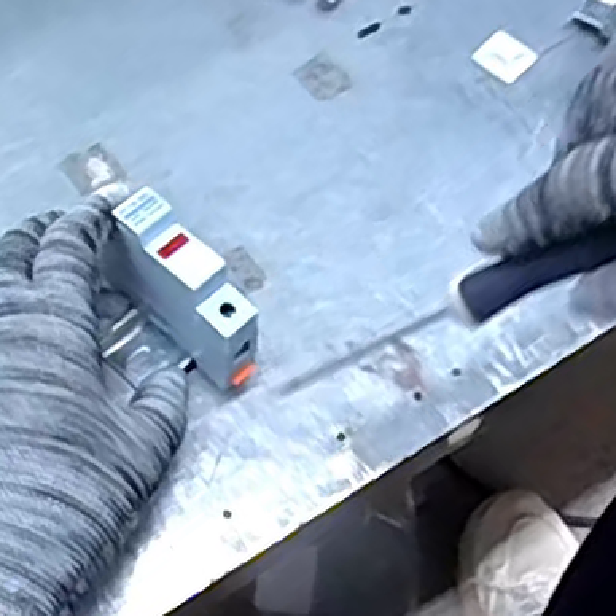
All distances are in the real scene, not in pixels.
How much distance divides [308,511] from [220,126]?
0.617ft

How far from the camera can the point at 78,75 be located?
478 mm

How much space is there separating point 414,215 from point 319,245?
4.6cm

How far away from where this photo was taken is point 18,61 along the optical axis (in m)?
0.477

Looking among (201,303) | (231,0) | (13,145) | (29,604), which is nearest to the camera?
(29,604)

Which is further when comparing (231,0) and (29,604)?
(231,0)

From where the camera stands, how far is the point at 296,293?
43.9cm

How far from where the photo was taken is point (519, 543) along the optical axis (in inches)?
30.97

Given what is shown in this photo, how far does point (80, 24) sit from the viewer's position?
488mm

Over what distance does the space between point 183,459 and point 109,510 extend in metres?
0.072

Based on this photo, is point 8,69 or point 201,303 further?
point 8,69

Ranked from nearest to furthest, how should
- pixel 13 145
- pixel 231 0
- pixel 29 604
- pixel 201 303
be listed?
pixel 29 604 → pixel 201 303 → pixel 13 145 → pixel 231 0

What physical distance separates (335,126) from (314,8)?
72mm

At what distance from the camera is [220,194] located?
45.9cm

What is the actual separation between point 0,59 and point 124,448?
23.2 centimetres

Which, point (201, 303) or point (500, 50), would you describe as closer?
point (201, 303)

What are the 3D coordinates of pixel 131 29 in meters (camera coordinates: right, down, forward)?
(-0.087, -0.136, 0.490)

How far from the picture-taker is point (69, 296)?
34.3 centimetres

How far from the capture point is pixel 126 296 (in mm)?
414

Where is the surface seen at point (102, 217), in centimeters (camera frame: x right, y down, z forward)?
(-7.6, -3.4, 36.8)

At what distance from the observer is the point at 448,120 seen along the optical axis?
0.493 m

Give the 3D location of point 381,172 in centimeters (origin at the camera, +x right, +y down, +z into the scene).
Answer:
(3.3, -6.2, 47.2)

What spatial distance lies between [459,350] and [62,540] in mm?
195
